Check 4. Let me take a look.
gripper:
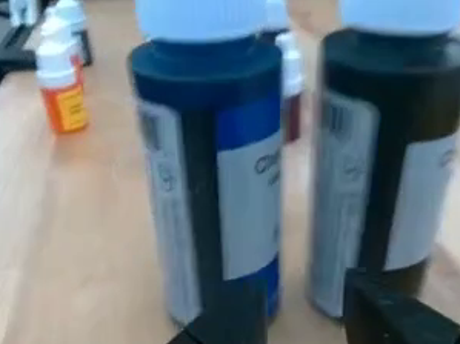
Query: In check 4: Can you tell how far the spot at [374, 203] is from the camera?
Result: 113 mm
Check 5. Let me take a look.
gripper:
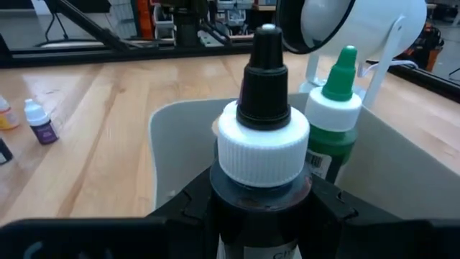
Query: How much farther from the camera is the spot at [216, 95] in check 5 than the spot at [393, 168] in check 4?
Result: 243 mm
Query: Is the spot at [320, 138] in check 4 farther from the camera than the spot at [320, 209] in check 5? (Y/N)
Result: Y
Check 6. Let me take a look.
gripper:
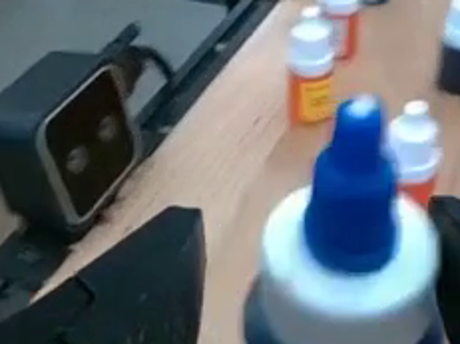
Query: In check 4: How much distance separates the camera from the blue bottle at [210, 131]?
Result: 106 mm
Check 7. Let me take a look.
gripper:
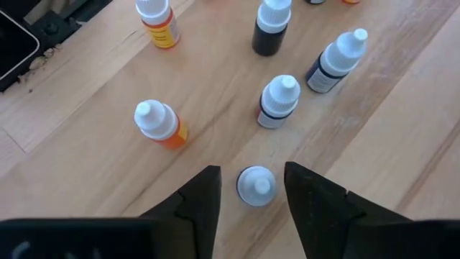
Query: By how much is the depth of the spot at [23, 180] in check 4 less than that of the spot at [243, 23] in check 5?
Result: 1766 mm
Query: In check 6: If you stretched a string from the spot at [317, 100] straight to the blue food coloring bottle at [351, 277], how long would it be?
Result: 172 mm
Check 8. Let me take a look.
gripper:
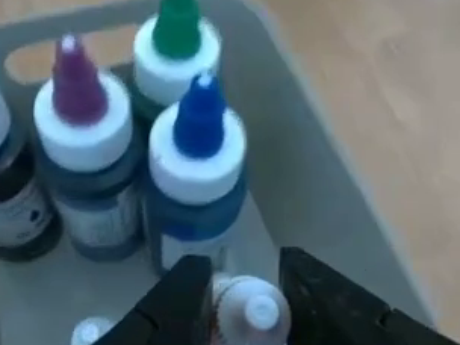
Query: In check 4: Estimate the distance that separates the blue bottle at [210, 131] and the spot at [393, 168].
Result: 41 mm
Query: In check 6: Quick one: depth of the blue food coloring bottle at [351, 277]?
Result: 93 mm
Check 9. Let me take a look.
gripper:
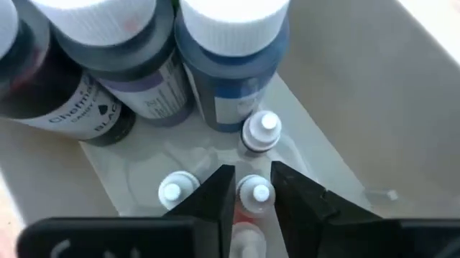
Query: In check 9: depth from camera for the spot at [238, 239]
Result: 103 mm
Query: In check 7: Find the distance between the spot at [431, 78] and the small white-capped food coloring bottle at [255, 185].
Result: 147 mm
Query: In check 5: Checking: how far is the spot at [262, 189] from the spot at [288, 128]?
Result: 21 mm
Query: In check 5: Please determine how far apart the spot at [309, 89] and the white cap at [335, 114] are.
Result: 247 mm
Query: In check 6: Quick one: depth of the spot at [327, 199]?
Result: 88 mm
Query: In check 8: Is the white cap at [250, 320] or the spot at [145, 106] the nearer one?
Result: The white cap at [250, 320]
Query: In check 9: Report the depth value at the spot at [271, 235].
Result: 128 mm
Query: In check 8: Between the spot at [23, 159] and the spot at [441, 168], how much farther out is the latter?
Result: 113 mm
